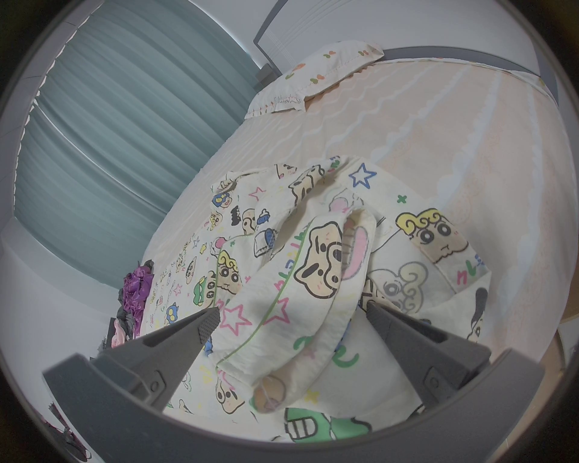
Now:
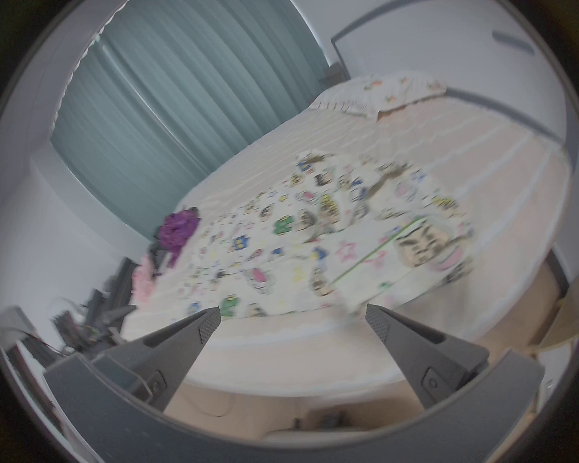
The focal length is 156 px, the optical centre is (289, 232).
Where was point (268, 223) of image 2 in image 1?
[191, 286]
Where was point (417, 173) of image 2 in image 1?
[360, 173]
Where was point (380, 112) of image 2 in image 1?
[307, 98]
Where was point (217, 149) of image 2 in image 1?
[171, 186]
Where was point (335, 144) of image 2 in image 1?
[259, 156]
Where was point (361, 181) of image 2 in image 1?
[268, 215]
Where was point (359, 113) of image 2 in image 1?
[287, 108]
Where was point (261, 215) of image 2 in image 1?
[187, 275]
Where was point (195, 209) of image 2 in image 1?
[151, 262]
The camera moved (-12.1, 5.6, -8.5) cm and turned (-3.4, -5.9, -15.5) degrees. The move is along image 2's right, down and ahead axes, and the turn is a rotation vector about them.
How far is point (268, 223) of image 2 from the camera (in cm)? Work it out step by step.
Same point in image 1: (191, 286)
Lens distortion: too large to triangulate
Depth by eye ≈ 34.9 cm
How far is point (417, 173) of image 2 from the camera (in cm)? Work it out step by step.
Same point in image 1: (360, 173)
Lens distortion: too large to triangulate
Depth by eye ≈ 20.2 cm
